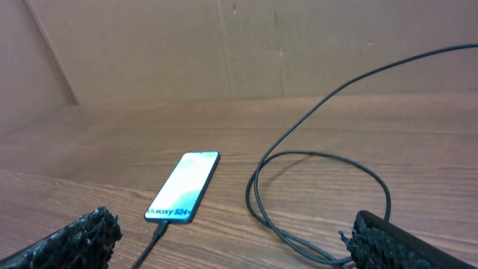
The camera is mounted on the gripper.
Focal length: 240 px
> Give the lateral move that would center the gripper on the phone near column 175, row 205.
Best guess: 0.091 metres left.
> What advance is still needed to bring the fingertips level with the phone?
Approx. 0.205 metres.
